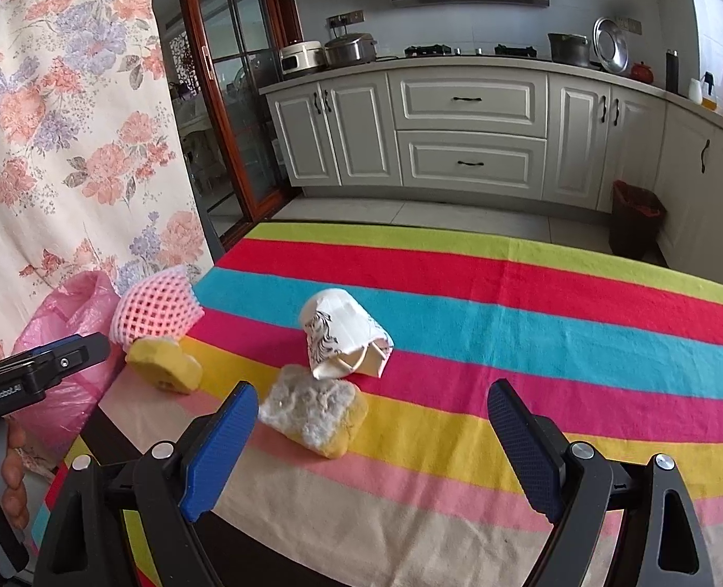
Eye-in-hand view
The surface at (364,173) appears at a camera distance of 67.2 in.
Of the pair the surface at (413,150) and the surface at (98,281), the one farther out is the surface at (413,150).
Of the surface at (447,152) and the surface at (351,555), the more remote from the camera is the surface at (447,152).
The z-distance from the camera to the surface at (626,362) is 7.4 in.
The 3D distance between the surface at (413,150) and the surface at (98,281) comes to 59.2 in.
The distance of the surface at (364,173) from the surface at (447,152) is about 19.4 in.
